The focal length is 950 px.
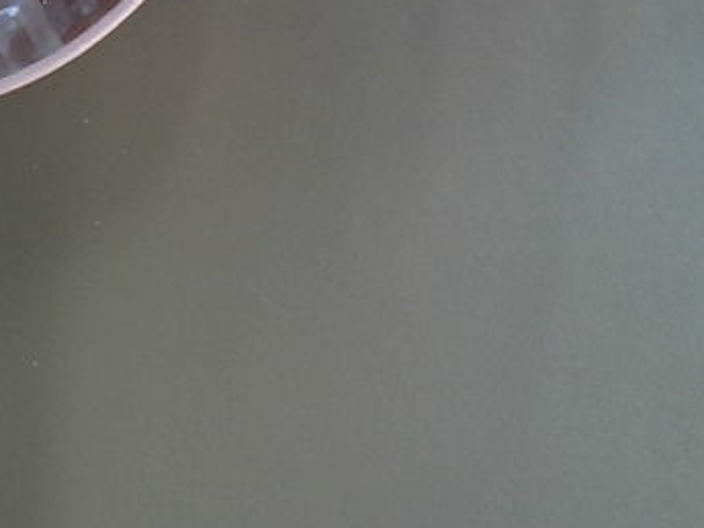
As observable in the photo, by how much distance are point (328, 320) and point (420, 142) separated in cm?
7.2

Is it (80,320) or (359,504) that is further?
(359,504)

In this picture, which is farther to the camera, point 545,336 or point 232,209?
point 545,336

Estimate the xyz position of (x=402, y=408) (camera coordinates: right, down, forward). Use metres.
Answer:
(0.018, 0.052, 0.351)

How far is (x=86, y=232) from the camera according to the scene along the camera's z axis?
12.83 inches

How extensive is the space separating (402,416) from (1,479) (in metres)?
0.146

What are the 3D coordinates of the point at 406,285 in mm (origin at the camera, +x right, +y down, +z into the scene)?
(19, 8, 348)

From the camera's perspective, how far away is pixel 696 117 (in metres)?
0.363

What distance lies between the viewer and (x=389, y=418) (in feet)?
1.149

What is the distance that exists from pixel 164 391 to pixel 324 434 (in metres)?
0.060

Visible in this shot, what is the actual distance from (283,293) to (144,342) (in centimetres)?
5.3

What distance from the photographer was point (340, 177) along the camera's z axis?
0.341 meters

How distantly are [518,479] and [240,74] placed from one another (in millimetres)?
180

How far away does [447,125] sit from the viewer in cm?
34.7

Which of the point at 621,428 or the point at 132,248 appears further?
the point at 621,428

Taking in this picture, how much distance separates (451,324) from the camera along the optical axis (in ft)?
1.155

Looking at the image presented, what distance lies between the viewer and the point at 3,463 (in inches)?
12.83

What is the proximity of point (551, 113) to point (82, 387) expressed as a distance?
196 mm

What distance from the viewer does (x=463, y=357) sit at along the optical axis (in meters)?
0.354

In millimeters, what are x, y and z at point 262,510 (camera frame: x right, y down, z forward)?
(-32, 89, 344)

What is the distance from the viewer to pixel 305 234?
13.39 inches
